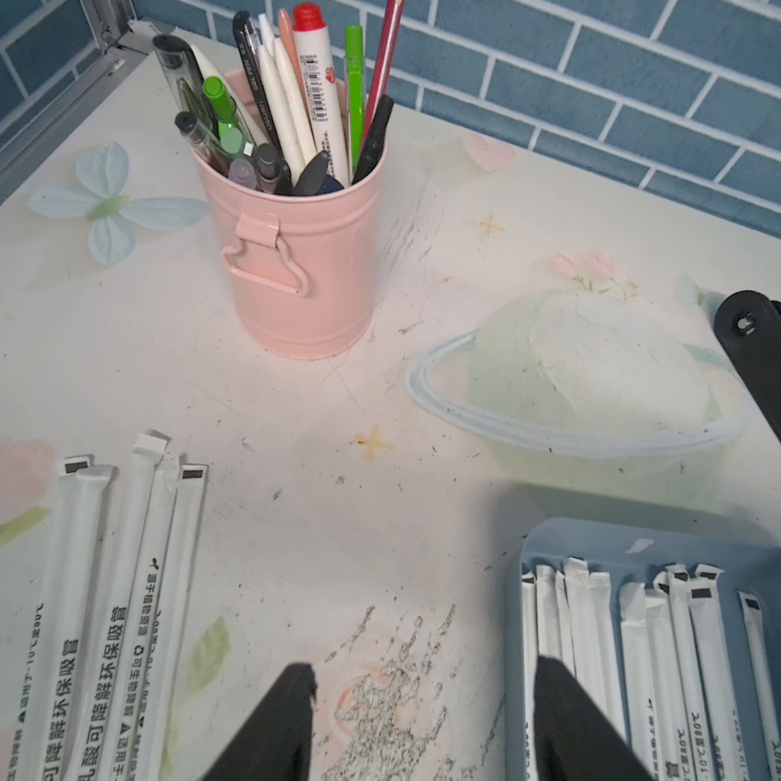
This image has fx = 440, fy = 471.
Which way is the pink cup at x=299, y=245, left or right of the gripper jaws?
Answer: left
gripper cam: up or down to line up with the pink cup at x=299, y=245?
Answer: up
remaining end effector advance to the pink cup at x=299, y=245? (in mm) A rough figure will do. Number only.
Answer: 160
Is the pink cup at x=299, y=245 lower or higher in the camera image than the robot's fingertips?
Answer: higher
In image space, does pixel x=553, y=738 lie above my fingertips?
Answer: no
